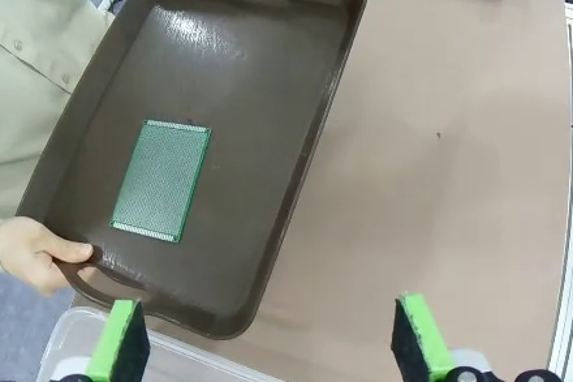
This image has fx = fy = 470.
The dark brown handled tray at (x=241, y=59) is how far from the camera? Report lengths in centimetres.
The camera is 55.0 centimetres from the dark brown handled tray at (x=241, y=59).
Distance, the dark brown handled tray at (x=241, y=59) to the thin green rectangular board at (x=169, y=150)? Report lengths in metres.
~0.137 metres
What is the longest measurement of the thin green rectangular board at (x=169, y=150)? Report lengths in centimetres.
Roughly 13.0 centimetres at its longest.
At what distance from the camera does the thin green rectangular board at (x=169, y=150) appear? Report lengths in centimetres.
That's 52.4 centimetres.
